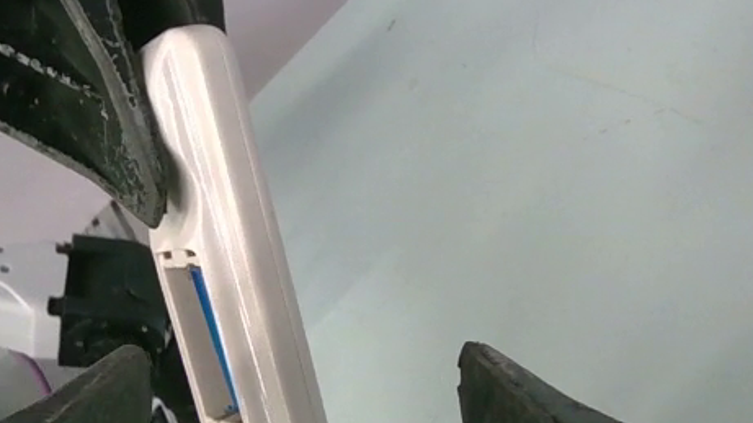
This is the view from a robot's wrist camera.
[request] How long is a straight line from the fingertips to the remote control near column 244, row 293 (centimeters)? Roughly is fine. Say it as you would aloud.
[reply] Three centimetres
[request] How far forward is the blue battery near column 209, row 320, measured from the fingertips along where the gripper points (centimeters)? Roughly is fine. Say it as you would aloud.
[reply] Three centimetres
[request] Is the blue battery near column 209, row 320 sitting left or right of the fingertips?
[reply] Left
